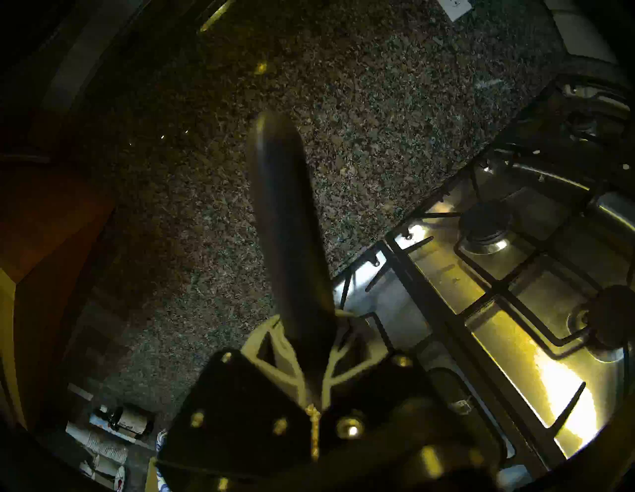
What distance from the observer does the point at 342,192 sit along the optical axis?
1.638 feet

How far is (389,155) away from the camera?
475mm

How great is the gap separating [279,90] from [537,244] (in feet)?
1.477

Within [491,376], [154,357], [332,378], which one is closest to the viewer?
[332,378]

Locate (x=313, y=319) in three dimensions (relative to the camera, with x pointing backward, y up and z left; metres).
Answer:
(-0.089, -0.028, 0.000)

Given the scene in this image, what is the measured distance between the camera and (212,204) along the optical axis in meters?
0.472

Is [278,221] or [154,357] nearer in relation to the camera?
[278,221]

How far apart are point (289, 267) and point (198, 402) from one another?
0.158ft

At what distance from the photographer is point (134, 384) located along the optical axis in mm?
705

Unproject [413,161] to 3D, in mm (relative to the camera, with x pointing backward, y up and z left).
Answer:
(-488, 171, -208)

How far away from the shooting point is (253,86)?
38.7 cm

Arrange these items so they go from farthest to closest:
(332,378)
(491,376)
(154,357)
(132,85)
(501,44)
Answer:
(154,357), (501,44), (132,85), (491,376), (332,378)

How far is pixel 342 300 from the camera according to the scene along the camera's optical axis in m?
0.464

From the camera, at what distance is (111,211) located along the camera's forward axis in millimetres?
443

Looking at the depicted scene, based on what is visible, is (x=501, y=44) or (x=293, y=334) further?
(x=501, y=44)

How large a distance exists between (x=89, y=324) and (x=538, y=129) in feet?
3.717

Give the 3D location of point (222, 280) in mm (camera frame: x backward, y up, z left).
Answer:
(-558, -85, 212)

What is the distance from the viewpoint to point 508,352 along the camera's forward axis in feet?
0.805

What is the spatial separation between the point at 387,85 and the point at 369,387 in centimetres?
49.6

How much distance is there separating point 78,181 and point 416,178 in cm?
68.3

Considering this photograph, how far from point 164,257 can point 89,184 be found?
212 mm

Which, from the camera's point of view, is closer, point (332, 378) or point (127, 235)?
point (332, 378)

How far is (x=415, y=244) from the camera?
41.7 cm
